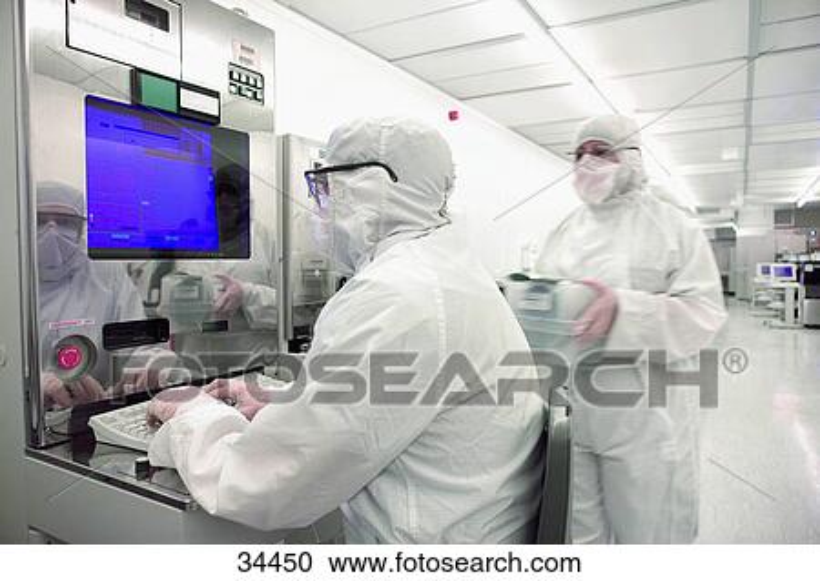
Prompt: Of the computer monitor located at (164, 186) and the safety glasses located at (323, 179), which one is farther from the camera?
A: the safety glasses
B: the computer monitor
Response: B

Prompt: How much further away from here is point (166, 155) than point (401, 137)?
A: 0.22 m
B: 0.81 m
C: 0.42 m
Response: C

Prompt: For this image, determine the depth of the white keyboard located at (124, 427).
A: 3.78 m
B: 2.22 m
C: 6.43 m
D: 1.31 m
Response: D

Prompt: If I drew a straight line from the white keyboard located at (124, 427) to the safety glasses located at (323, 179), how long would it be?
A: 0.31 m
B: 0.57 m
Response: B

Prompt: Roughly how far is point (638, 64) from the computer monitor located at (164, 186) in the actual scene?
A: 1.01 m
B: 0.53 m
C: 0.28 m
D: 0.15 m
Response: A

Prompt: I want to know how far point (638, 64) is from the camera.
A: 2.66 m
B: 1.24 m
Response: B

Prompt: Give the depth of point (631, 275) relative to the camera.
A: 0.72 m
B: 1.24 m
C: 2.15 m
Response: B

